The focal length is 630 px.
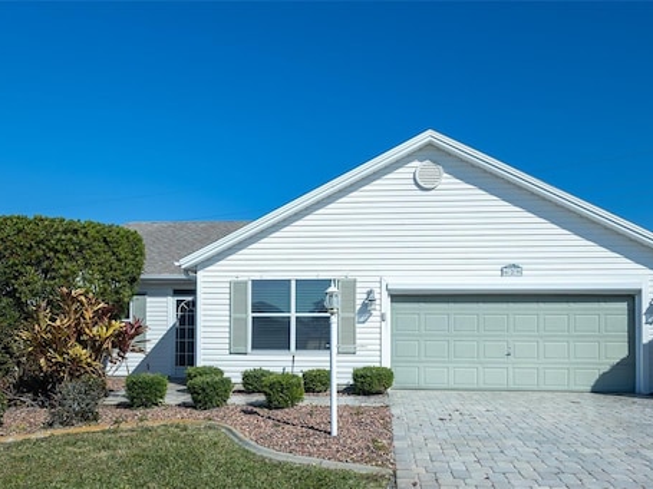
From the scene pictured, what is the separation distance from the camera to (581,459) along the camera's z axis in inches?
288

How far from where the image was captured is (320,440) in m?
8.01

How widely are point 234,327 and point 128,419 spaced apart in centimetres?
432

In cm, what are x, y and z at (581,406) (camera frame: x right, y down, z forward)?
(448, 285, 1132)

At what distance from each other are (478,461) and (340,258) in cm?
690

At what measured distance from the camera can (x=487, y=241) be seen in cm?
1346

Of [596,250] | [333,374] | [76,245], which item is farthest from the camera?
[596,250]

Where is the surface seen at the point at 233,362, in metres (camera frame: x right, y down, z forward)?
(-2.01, 2.53, 13.59)

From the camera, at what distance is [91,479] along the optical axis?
624 centimetres

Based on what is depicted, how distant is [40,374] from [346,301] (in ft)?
19.9

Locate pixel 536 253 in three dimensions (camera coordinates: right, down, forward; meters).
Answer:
(4.36, 0.18, 13.39)

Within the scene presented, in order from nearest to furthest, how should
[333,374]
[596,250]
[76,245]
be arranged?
[333,374] < [76,245] < [596,250]

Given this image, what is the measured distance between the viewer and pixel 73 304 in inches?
415

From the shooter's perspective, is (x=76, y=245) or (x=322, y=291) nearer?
(x=76, y=245)

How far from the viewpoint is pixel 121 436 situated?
26.9ft

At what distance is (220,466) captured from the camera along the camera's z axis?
6726mm

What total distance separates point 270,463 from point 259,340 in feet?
22.1

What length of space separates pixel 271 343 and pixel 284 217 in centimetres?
272

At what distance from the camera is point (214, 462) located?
6.89 meters

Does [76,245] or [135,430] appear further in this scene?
[76,245]

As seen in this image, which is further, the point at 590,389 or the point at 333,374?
the point at 590,389

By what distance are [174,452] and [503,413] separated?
5631mm

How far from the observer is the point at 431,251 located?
13.5m
